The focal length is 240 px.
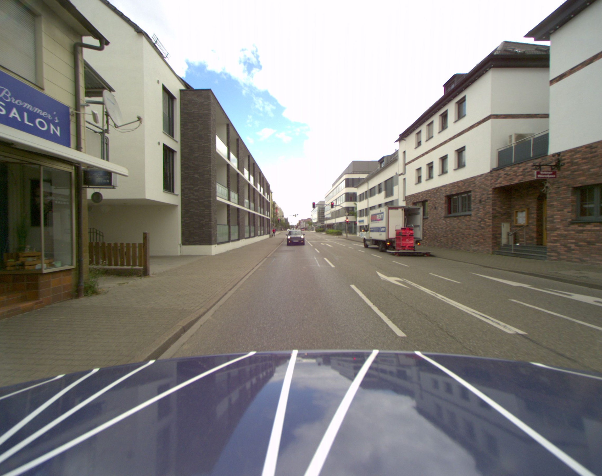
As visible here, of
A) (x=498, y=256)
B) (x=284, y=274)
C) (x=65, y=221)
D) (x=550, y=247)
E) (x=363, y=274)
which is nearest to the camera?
(x=65, y=221)

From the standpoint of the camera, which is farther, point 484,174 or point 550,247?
point 484,174

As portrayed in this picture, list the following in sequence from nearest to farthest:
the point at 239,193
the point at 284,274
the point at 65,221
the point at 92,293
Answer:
the point at 65,221 < the point at 92,293 < the point at 284,274 < the point at 239,193

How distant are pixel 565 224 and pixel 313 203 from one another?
32.6 metres

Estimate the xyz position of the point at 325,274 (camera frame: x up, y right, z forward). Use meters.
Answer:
(-1.30, 0.86, 8.56)

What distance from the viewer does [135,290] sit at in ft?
21.0

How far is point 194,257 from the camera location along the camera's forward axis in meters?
13.1

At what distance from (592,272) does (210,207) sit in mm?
15856

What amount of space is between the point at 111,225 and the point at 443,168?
2114 cm

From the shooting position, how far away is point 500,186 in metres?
11.9

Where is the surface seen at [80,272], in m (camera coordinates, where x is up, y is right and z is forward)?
(-0.73, -4.81, 5.08)

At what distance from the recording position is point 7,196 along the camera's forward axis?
4628 millimetres

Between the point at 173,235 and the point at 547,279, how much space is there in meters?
15.7

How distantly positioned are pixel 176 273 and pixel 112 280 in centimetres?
192

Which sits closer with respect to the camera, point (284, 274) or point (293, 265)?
point (284, 274)

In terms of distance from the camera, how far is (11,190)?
4.65m

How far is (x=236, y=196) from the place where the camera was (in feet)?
62.0

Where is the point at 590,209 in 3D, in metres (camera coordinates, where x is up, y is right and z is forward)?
(1.08, 10.84, 9.19)

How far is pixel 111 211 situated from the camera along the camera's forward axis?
12.8m

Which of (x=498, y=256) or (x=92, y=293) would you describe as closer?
(x=92, y=293)

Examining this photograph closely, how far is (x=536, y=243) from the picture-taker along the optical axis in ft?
37.2

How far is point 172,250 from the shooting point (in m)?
13.0

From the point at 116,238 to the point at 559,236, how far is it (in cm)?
2055
